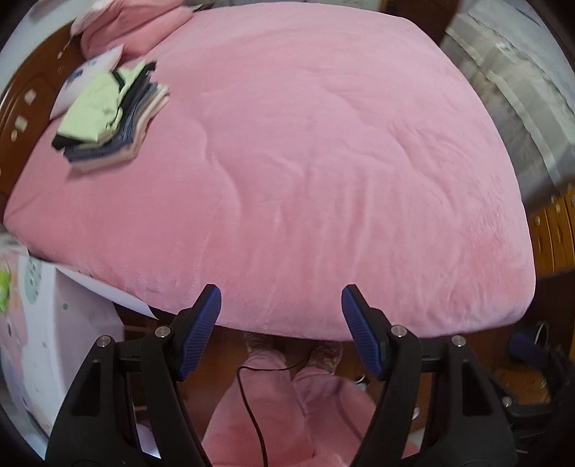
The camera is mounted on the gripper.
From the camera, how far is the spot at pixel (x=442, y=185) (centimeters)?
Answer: 40.6 cm
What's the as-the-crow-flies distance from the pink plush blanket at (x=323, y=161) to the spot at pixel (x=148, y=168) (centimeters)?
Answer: 41.6 cm
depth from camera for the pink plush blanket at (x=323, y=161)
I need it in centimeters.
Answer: 43.1 cm
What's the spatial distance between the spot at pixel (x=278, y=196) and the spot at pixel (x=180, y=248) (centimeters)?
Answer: 20.8 cm
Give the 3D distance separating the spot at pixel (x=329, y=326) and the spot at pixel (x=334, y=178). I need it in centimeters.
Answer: 27.1 cm
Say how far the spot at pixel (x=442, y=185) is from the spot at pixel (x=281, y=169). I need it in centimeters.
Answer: 36.6 cm
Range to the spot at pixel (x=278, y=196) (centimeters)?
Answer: 40.8 cm
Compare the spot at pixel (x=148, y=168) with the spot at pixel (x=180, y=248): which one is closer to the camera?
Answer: The spot at pixel (x=180, y=248)
